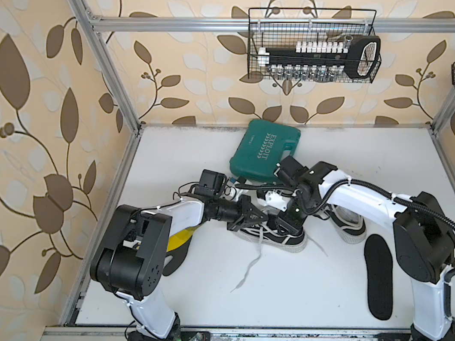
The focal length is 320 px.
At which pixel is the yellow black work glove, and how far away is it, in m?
(178, 246), 0.898 m
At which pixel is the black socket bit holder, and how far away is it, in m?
(360, 56), 0.853 m
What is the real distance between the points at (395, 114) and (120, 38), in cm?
100.4
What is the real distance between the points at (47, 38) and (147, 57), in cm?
29.8
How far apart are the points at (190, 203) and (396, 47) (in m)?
0.803
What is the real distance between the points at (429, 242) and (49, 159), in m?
0.875
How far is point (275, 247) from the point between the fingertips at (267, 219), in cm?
8.4
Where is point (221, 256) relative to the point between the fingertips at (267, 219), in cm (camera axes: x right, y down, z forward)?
-13.1, 11.1, 2.4
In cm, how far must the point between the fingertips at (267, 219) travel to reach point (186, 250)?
25.3
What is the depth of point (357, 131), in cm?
122.8
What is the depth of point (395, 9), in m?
0.912
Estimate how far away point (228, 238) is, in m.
0.927
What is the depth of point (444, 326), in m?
0.628
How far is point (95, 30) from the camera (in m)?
0.942
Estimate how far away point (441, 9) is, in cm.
91.7
